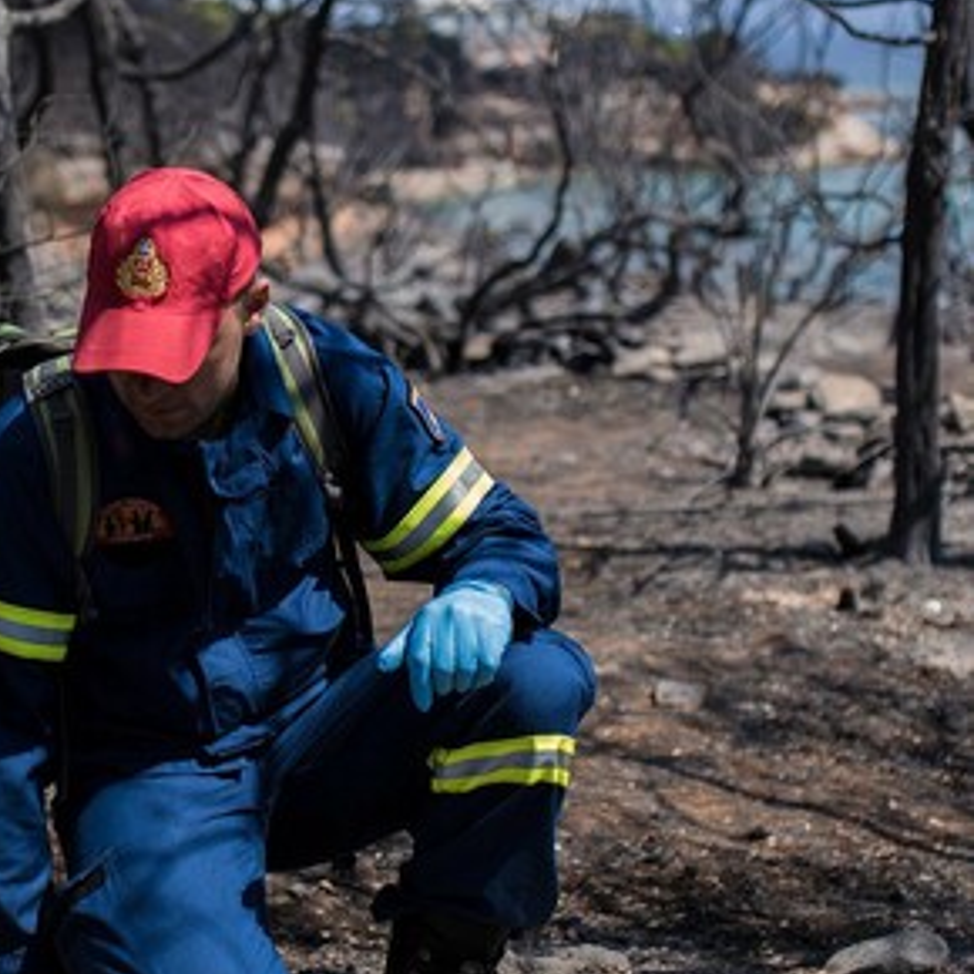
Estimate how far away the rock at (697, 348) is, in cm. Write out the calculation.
Opposite edges: (673, 350), (728, 350)
Real size ~ 30.0 cm
Size in the image = 728 - 673 = 55 px
Focal length ~ 2220 px
Distance = focal length * real size / size in the image = 2220 * 30.0 / 55 = 1210.9 cm
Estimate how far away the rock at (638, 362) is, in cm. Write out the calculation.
Opposite edges: (611, 368), (673, 372)
Real size ~ 33.1 cm
Size in the image = sqrt((673 - 611)**2 + (372 - 368)**2) = 62 px
Distance = focal length * real size / size in the image = 2220 * 33.1 / 62 = 1185.2 cm
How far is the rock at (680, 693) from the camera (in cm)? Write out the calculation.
Opposite edges: (651, 689), (703, 701)
Real size ~ 11.8 cm
Size in the image = sqrt((703 - 651)**2 + (701 - 689)**2) = 53 px
Distance = focal length * real size / size in the image = 2220 * 11.8 / 53 = 494.3 cm
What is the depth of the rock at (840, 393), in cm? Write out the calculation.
Opposite edges: (807, 393), (883, 400)
Real size ~ 36.3 cm
Size in the image = sqrt((883 - 807)**2 + (400 - 393)**2) = 76 px
Distance = focal length * real size / size in the image = 2220 * 36.3 / 76 = 1060.3 cm
